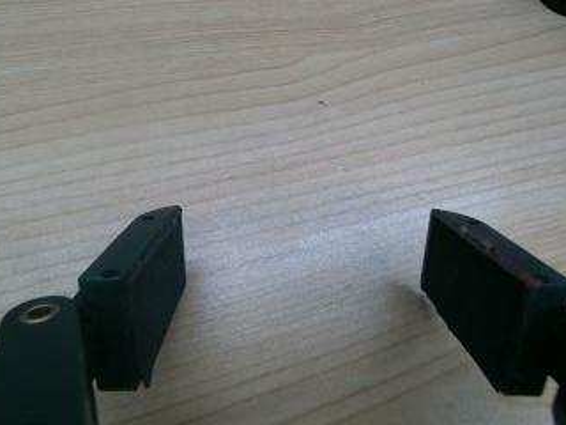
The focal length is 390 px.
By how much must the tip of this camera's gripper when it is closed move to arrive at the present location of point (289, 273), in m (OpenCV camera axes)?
(-0.003, 0.011, 0.002)

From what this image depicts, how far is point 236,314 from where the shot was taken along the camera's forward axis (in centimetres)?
10.9

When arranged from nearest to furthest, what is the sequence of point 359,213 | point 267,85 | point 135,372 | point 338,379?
1. point 135,372
2. point 338,379
3. point 359,213
4. point 267,85

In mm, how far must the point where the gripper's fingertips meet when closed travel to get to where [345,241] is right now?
17

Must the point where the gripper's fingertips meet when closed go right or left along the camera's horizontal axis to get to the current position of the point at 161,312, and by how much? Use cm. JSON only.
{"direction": "left", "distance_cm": 3.0}

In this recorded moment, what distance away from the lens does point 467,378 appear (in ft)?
0.346

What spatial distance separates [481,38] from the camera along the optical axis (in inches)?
6.84

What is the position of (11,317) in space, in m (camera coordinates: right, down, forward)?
(-0.045, 0.017, 0.061)

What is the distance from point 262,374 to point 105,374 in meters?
0.046

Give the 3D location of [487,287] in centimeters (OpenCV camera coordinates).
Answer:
(3.8, 1.4, 7.3)

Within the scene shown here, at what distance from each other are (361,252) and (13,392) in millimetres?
95

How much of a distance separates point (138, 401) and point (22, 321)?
0.047 meters

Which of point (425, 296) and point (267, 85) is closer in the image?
point (425, 296)

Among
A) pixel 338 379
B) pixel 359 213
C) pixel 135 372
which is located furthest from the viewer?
pixel 359 213

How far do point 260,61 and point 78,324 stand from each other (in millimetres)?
127

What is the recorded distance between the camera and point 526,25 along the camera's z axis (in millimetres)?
181

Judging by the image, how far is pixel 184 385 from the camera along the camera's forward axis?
0.099m

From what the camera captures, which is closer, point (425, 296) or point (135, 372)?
point (135, 372)

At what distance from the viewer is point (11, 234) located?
4.45 inches

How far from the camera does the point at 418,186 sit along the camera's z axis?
0.438 feet

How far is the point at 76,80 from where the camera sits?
14.3 centimetres

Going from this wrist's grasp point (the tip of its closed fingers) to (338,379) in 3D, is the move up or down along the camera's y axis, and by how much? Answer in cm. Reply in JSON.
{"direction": "down", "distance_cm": 3.7}

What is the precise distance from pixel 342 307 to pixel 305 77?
9.2 centimetres

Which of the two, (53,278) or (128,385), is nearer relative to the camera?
(128,385)

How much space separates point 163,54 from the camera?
0.505 ft

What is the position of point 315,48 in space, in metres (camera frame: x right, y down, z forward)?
(0.014, -0.069, 0.162)

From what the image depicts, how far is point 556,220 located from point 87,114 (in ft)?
0.548
